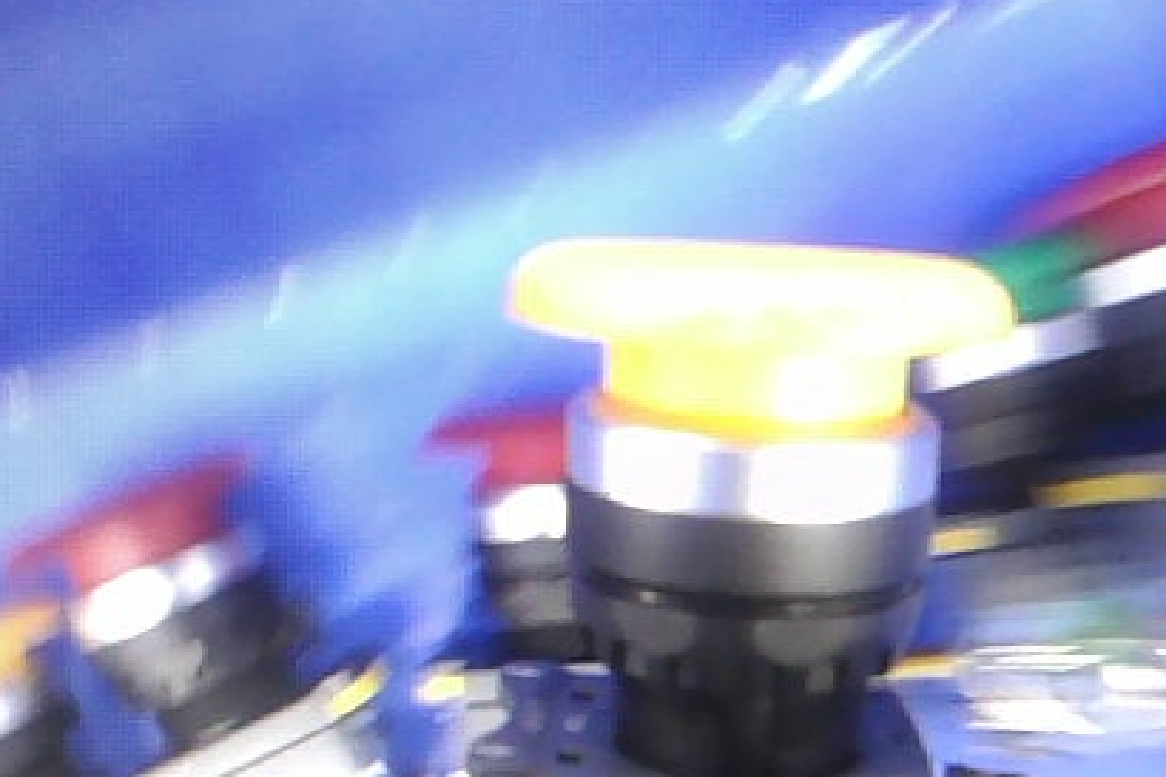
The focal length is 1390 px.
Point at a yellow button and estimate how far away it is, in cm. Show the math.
Location: (735, 337)
Edges: (757, 437), (764, 246)
Apparent span = sqrt((764 - 757)^2 + (437 - 246)^2) = 191 px
Actual span ≈ 1.3 cm
Distance = focal length * actual span / apparent span = 1390 * 1.3 / 191 = 9.5 cm
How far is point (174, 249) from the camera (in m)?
0.23
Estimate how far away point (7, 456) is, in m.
0.23
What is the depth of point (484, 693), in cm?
22.0
